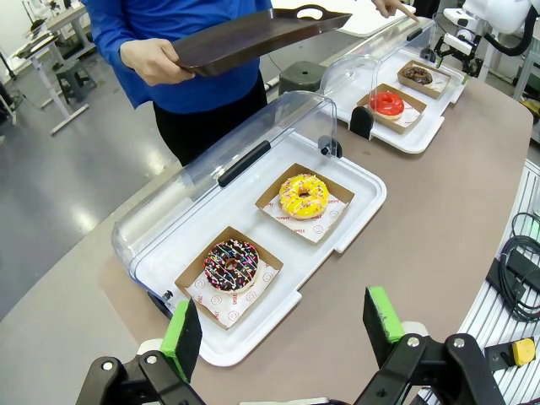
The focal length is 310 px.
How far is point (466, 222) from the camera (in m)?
0.531
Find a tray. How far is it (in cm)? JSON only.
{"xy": [175, 249], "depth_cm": 56.8}
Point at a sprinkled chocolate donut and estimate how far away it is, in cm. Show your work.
Location: (231, 263)
Opposite edges: (204, 265), (257, 265)
Apparent span = 257 − 204 = 53 px
Real span ≈ 9.1 cm
Depth = focal length × real span ÷ apparent span = 310 × 9.1 ÷ 53 = 53.2 cm
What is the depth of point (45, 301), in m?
1.447
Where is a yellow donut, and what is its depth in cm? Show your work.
Location: (302, 194)
Opposite edges: (279, 196), (328, 196)
Apparent span = 328 − 279 = 49 px
Real span ≈ 9.2 cm
Depth = focal length × real span ÷ apparent span = 310 × 9.2 ÷ 49 = 58.2 cm
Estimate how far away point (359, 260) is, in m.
0.519
